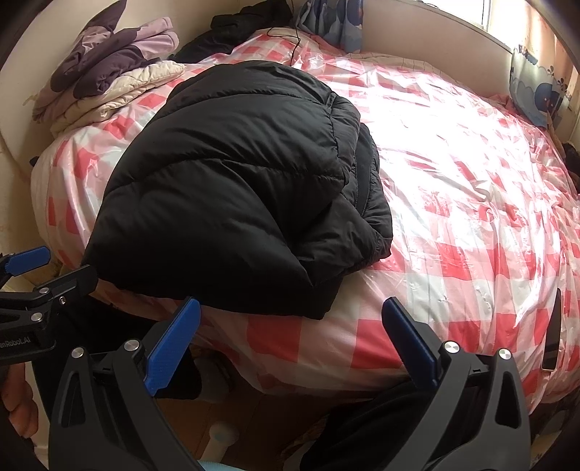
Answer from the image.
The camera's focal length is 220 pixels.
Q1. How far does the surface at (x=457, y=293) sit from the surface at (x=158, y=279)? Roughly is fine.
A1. 29 centimeters

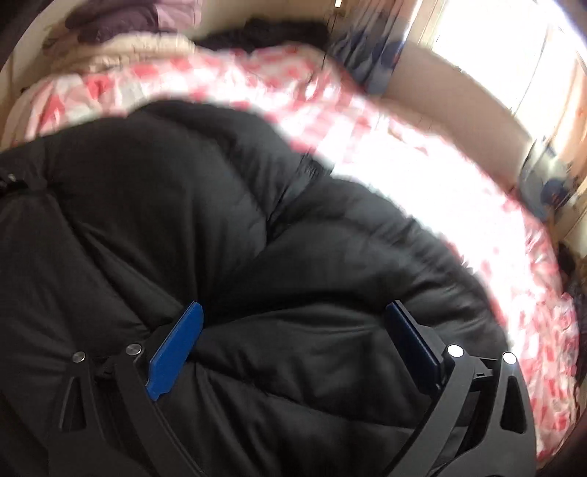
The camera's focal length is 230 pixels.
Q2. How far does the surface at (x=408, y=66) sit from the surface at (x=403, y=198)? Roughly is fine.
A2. 84 centimeters

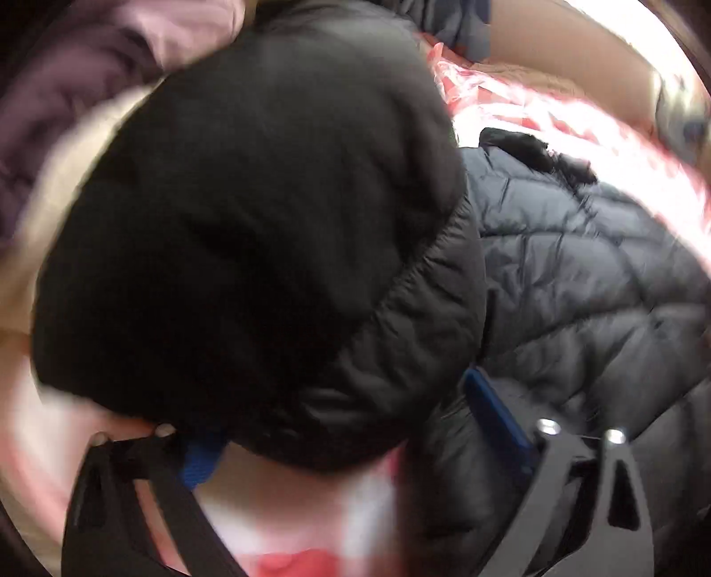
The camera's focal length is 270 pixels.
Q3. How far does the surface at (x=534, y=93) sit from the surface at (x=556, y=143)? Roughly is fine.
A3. 24 centimeters

